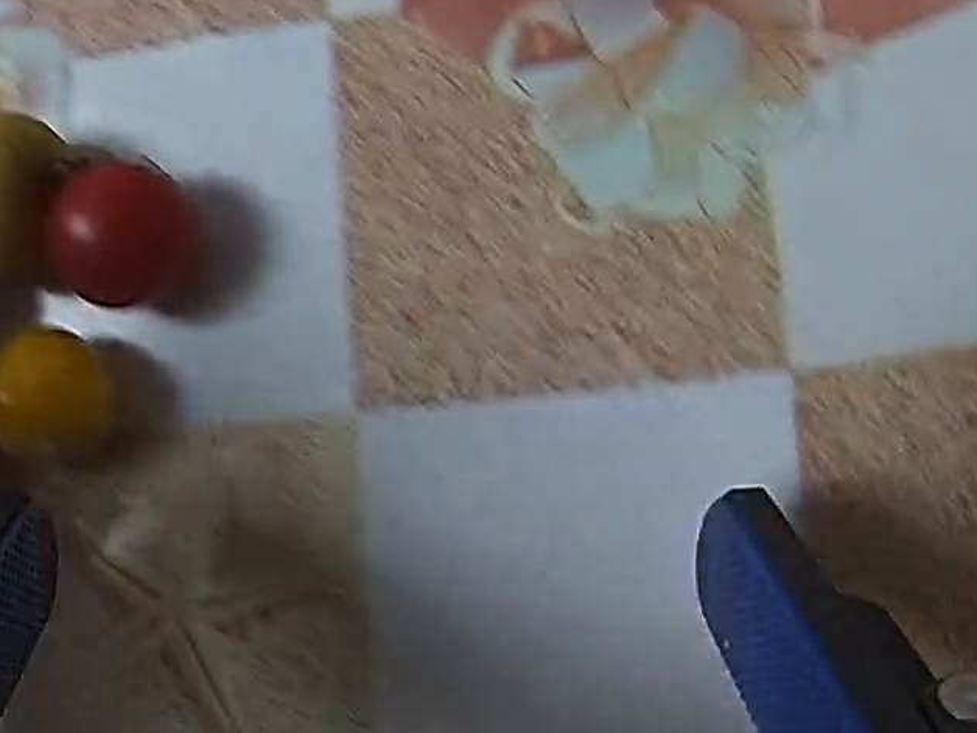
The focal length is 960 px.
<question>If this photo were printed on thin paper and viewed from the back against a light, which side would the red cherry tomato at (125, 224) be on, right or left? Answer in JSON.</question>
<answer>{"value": "right"}</answer>
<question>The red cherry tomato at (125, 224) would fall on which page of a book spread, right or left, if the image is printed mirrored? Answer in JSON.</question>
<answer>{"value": "right"}</answer>
